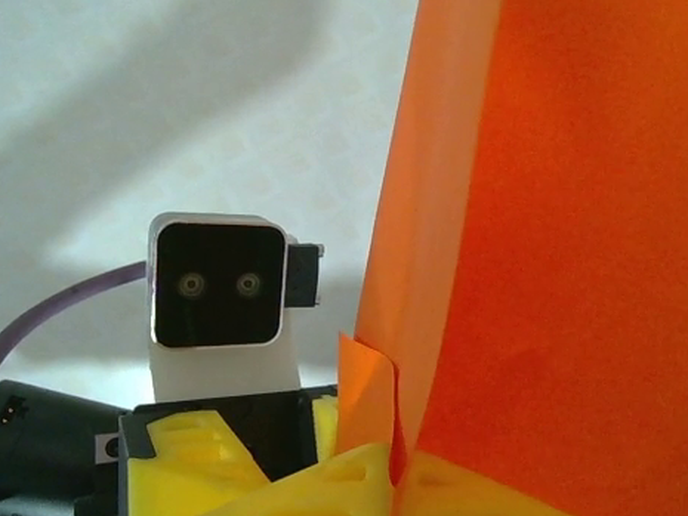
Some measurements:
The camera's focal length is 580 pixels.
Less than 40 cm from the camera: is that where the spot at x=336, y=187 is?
no
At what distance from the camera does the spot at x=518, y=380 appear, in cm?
19.7
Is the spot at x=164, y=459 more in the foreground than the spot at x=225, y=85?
yes
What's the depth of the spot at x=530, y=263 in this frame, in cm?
20.3
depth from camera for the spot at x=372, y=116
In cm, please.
66.6
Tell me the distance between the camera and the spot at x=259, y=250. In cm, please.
19.9
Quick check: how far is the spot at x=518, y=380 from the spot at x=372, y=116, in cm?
51.3
